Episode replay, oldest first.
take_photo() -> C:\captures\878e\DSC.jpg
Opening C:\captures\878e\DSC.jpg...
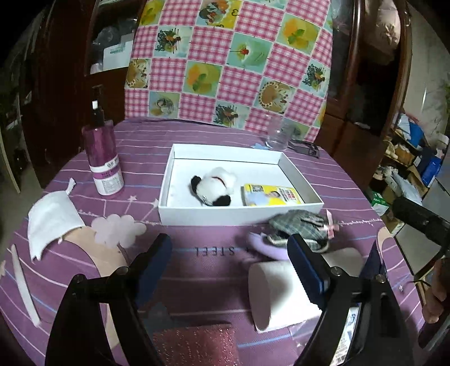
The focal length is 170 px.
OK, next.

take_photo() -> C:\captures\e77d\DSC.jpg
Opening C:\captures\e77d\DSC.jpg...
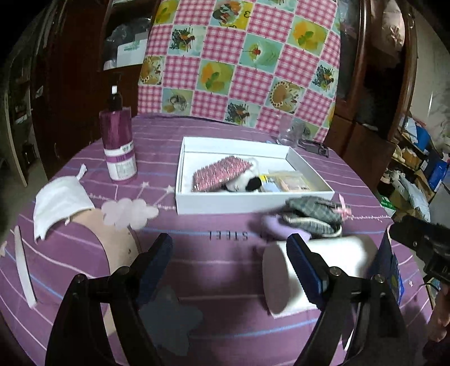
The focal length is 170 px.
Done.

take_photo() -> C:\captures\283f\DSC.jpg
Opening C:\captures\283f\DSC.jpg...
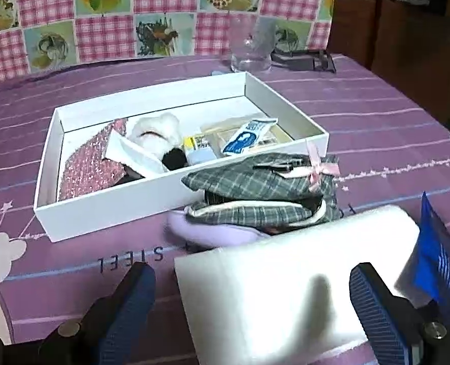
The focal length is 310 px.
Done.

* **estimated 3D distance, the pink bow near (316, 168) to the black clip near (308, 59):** 42.4 centimeters
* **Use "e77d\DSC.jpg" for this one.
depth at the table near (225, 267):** 18.2 centimeters
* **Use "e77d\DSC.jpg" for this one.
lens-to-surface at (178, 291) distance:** 14.9 centimeters
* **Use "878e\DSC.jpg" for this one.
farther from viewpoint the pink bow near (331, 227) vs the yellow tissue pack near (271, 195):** the yellow tissue pack
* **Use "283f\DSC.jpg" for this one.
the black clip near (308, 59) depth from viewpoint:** 52.6 centimeters
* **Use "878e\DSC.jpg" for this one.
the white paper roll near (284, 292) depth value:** 12.6 centimeters
